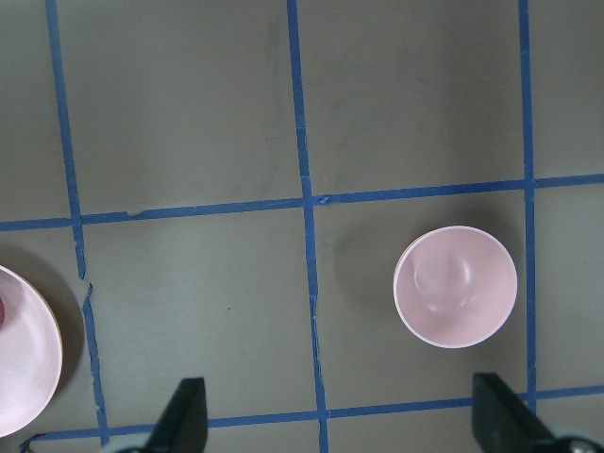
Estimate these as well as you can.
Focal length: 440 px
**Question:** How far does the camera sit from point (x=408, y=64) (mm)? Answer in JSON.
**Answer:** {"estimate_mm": 443}

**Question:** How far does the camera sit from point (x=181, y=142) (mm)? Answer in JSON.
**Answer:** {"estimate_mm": 448}

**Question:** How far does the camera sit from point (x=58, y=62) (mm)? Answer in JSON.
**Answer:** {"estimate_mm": 437}

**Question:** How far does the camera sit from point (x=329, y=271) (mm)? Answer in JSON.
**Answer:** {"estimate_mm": 467}

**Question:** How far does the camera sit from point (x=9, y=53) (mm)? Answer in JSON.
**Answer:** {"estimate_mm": 435}

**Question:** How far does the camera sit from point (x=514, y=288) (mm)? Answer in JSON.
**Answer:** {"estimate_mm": 418}

